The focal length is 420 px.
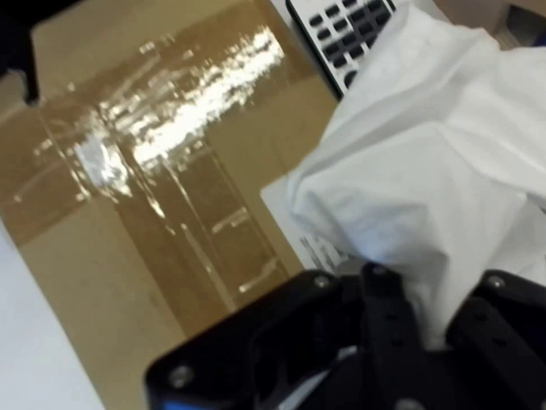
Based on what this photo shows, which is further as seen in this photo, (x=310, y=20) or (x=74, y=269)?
(x=310, y=20)

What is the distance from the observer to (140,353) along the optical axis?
0.180 m

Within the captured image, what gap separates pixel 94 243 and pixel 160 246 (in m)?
0.028

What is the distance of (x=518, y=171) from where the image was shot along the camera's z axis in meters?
0.126

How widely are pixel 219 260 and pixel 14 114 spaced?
113mm

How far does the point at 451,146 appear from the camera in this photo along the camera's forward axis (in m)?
0.121

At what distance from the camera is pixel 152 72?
0.643 feet

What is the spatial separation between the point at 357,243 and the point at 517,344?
0.053m

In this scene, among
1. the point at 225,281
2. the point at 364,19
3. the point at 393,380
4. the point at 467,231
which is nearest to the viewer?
the point at 393,380

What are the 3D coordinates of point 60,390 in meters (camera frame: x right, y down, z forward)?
(-0.128, 0.112, 0.260)

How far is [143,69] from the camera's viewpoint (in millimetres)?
196

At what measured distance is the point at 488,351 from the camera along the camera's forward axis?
0.272 feet

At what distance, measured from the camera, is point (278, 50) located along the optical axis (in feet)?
0.647

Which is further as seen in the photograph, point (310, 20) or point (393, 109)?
point (310, 20)

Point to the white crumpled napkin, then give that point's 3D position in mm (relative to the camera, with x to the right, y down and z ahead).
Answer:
(447, 137), at (53, -20, 123)

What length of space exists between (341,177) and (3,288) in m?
0.241

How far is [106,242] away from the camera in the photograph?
18.7 centimetres

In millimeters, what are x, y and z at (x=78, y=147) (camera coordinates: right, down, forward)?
(-86, -25, 192)
